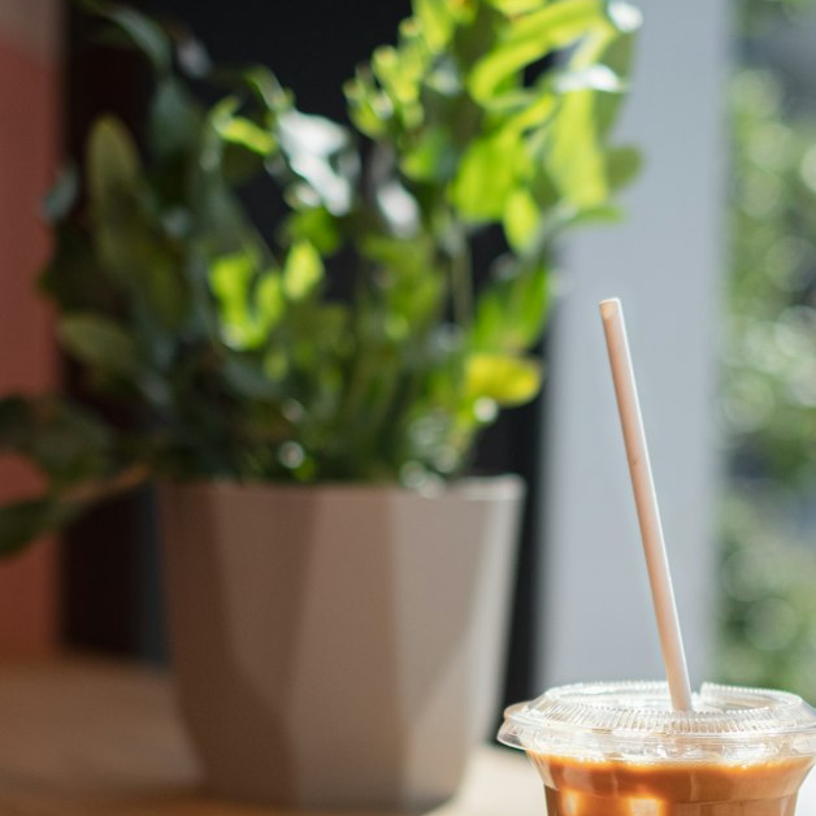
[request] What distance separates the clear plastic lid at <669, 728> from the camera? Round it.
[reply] approximately 84 centimetres
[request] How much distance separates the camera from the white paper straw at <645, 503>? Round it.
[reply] approximately 87 centimetres
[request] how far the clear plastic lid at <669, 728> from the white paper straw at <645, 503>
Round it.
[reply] approximately 7 centimetres
